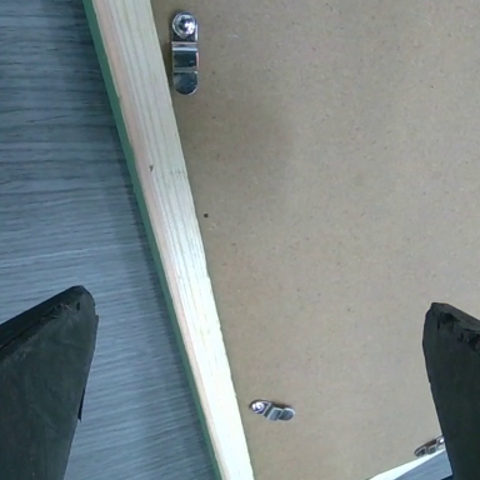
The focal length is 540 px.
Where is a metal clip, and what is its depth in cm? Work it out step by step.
Pixel: (183, 23)
Opposite edges: (184, 11), (184, 94)
Span in the image = 94 - 11 = 83 px
Physical span: about 2.4 cm
Distance from the camera = focal length * physical span / span in the image = 540 * 2.4 / 83 = 15.6 cm
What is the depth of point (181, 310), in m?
0.200
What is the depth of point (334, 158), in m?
0.207
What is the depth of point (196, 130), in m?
0.177
